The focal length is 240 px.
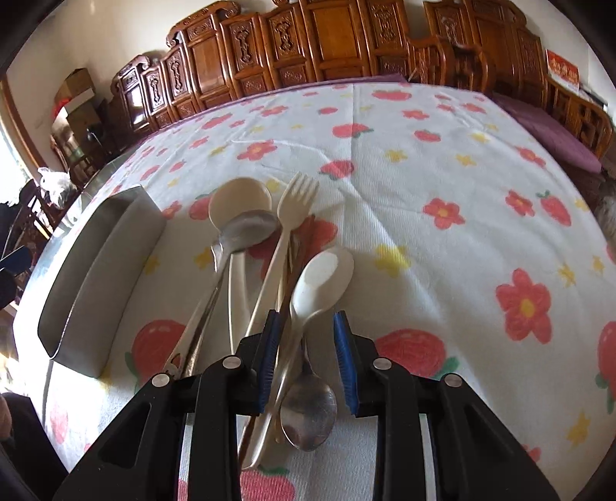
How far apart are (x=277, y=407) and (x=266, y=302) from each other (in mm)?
61

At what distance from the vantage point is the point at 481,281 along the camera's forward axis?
12.6cm

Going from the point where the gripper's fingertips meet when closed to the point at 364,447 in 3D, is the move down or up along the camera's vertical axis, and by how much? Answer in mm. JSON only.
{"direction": "down", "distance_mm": 59}

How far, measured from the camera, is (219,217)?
186mm

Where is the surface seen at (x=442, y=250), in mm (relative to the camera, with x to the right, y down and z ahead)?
(95, -7, 147)

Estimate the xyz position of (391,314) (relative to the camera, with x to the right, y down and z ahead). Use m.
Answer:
(0.050, 0.032, 0.131)

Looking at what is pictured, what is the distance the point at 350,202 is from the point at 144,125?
1832 millimetres

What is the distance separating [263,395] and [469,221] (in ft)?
0.60

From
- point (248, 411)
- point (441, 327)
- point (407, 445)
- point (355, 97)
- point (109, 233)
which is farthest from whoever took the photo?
point (355, 97)

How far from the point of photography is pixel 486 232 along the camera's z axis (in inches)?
5.73

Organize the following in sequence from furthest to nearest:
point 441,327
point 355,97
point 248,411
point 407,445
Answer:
point 355,97, point 441,327, point 248,411, point 407,445

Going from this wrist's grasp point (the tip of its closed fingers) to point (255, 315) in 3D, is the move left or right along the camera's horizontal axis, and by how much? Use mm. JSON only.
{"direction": "left", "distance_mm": 30}

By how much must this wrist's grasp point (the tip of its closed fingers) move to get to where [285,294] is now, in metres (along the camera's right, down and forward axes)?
(-0.014, -0.015, 0.017)

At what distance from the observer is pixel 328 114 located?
32.4 cm

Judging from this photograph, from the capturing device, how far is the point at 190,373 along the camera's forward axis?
12.7 cm

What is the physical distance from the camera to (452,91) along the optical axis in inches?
13.84

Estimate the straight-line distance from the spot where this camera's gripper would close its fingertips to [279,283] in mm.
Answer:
35

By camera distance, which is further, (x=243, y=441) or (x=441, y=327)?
(x=441, y=327)

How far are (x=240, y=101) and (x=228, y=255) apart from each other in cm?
117.3

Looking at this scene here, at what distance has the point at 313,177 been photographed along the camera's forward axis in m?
0.22

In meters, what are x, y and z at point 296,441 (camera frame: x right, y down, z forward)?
(-0.005, 0.084, 0.086)

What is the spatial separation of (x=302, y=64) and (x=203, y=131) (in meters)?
0.81

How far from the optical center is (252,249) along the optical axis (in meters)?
0.18

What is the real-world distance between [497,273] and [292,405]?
155 mm

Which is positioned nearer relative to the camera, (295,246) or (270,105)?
(295,246)

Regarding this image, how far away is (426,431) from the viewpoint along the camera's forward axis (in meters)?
0.09

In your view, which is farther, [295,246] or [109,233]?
[109,233]
